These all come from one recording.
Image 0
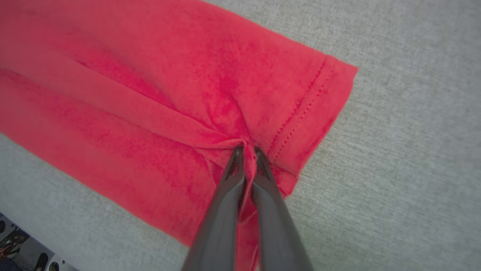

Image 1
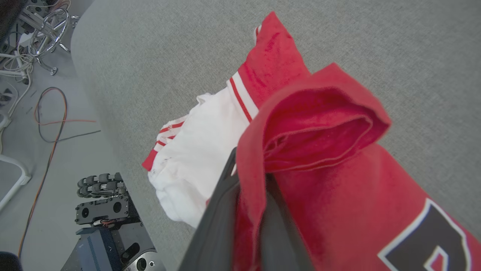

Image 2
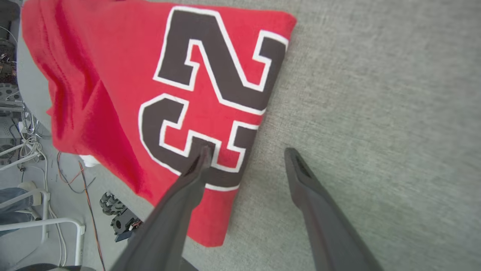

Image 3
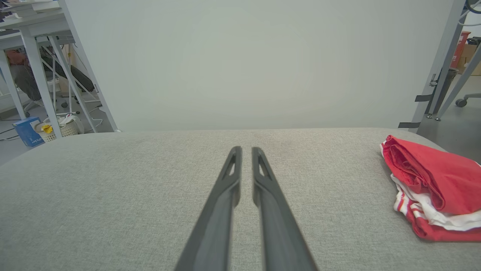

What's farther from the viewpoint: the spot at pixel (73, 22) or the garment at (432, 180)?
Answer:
The spot at pixel (73, 22).
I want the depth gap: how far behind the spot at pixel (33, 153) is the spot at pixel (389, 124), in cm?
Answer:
About 14.7 centimeters.
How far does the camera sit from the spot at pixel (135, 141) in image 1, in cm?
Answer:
About 21.0 centimeters.
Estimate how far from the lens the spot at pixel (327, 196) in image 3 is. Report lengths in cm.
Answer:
About 24.9 centimeters.
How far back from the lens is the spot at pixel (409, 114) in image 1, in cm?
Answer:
About 12.9 centimeters.
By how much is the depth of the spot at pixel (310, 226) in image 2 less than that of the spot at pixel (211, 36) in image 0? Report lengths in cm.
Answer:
3.6 centimeters.
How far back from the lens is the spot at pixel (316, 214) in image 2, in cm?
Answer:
About 6.8 centimeters.
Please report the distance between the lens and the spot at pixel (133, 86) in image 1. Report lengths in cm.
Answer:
About 22.8 centimeters.
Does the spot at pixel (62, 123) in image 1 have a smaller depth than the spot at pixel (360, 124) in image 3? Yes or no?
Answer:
No.
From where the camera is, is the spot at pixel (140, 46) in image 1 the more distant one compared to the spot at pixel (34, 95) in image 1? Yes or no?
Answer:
No.
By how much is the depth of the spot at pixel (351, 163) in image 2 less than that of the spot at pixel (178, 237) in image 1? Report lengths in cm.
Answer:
8.3 centimeters.
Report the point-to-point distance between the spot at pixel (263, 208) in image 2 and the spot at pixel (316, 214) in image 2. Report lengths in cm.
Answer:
About 5.9 centimeters.
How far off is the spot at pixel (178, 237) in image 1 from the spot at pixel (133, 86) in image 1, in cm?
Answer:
About 18.3 centimeters.
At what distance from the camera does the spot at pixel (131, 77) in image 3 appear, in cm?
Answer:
About 59.3 centimeters.
